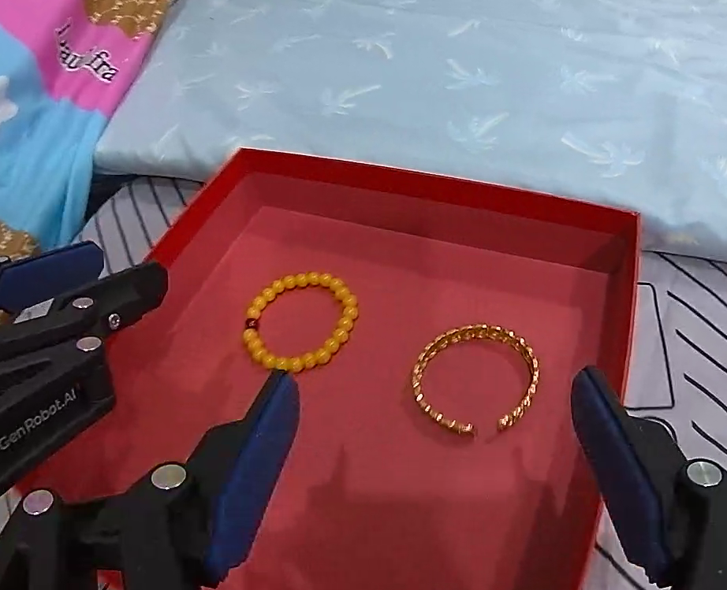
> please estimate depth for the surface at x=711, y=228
8.2 inches
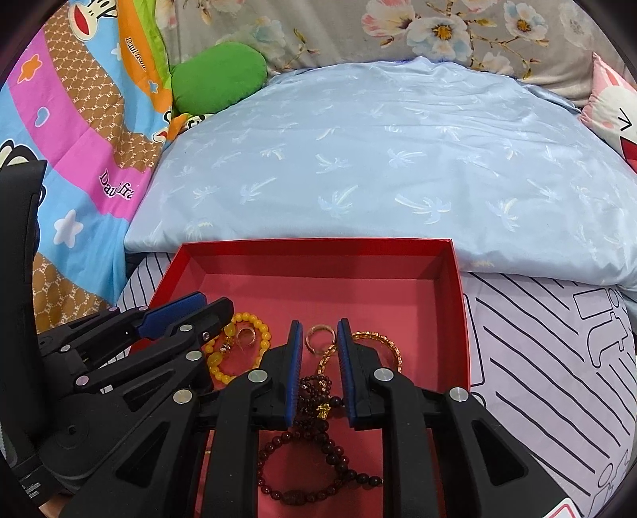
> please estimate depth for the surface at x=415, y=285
7.4 inches
